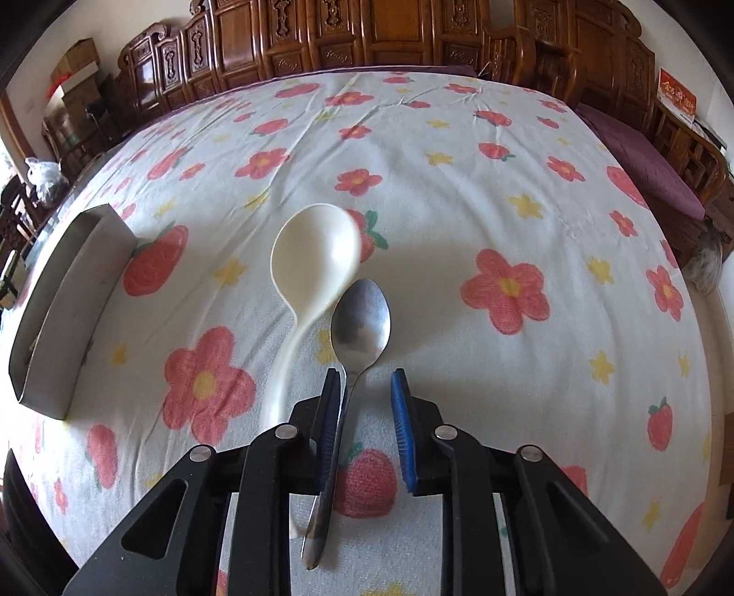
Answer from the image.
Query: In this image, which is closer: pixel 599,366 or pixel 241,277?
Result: Pixel 599,366.
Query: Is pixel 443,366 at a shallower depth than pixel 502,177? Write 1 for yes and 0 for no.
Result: 1
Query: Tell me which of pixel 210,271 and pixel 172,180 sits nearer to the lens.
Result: Pixel 210,271.
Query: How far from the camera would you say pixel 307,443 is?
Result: 75 millimetres.
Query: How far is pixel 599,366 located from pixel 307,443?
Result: 157 millimetres.
